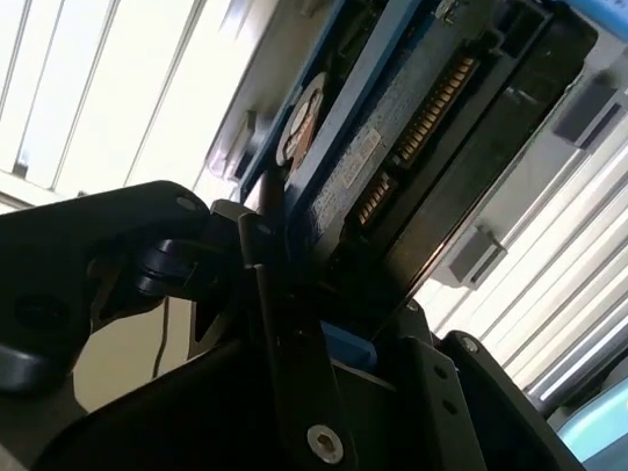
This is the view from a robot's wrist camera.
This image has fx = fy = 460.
camera range to pixel (166, 111) ... 27.0 centimetres
more distant: pixel (568, 281) or pixel (80, 413) ... pixel (568, 281)
nearer to lens (pixel (182, 108) / pixel (340, 74)) ... pixel (340, 74)
distance between pixel (124, 219) and pixel (568, 281) ... 35.6 centimetres
